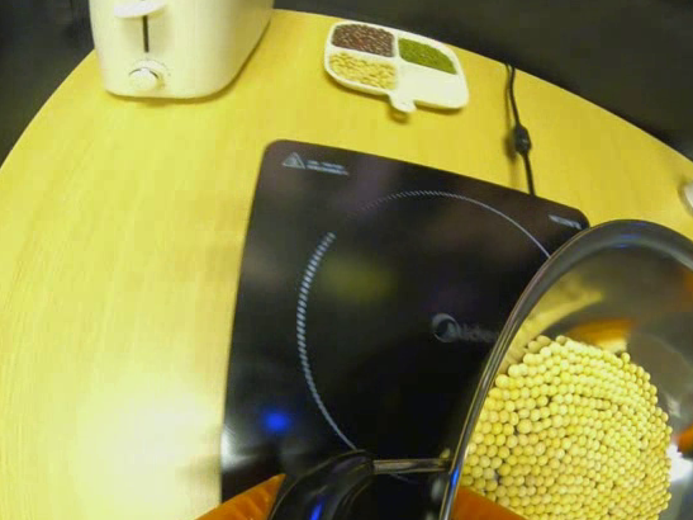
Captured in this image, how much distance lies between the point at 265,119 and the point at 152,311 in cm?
20.0

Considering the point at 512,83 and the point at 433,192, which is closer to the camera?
the point at 433,192

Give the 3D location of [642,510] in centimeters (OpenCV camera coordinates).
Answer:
(18.8, 17.1, 15.5)

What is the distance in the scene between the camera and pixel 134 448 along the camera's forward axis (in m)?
0.186

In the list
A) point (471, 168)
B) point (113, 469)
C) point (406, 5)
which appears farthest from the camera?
point (406, 5)

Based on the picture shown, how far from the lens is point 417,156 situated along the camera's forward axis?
0.346m

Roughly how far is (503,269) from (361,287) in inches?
3.98

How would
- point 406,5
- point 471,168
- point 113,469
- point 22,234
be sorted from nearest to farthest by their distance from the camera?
point 113,469 → point 22,234 → point 471,168 → point 406,5

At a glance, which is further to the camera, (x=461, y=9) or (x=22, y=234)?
(x=461, y=9)

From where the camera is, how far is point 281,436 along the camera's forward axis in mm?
178

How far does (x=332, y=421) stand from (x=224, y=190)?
0.632ft

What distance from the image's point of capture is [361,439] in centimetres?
18.5

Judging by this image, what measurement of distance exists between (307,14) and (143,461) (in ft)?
1.783

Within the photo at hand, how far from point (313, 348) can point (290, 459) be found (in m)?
0.066

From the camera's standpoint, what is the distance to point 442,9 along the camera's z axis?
16.27 inches

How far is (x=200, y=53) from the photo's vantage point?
0.262 m

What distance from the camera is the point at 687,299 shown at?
7.02 inches

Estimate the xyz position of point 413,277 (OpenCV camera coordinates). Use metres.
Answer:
(0.039, 0.011, 0.234)

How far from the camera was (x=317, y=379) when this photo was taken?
0.195 m

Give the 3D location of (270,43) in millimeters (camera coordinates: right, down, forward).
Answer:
(-83, -270, 379)

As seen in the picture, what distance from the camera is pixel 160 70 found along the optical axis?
0.869 feet

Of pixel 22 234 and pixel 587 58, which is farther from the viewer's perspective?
pixel 587 58

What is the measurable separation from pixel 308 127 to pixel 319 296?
19.0 cm
